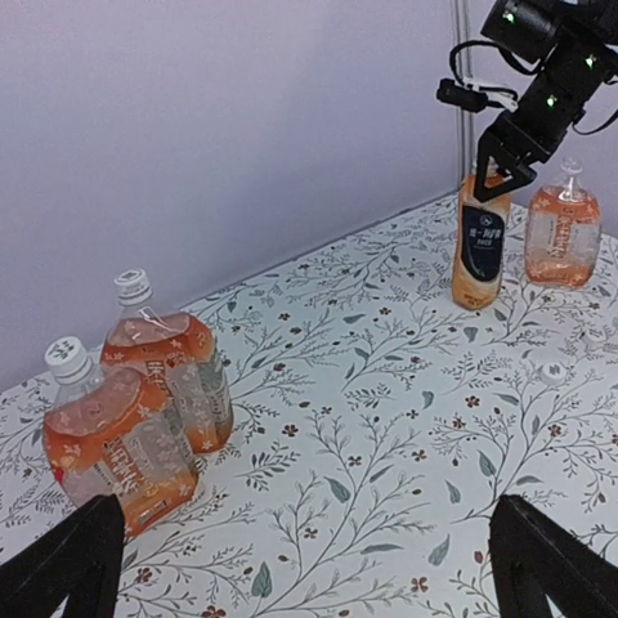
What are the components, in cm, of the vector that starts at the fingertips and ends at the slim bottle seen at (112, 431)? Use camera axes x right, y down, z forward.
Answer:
-14.2, 4.3, 19.9
